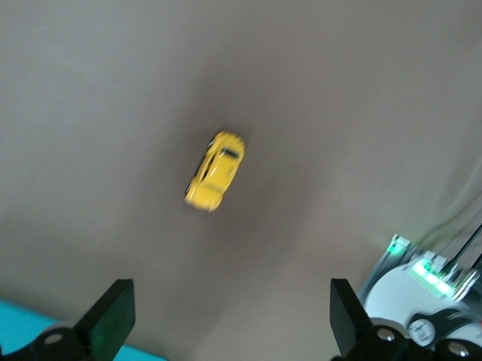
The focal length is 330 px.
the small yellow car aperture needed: 0.045 meters.
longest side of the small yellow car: 0.108 meters.
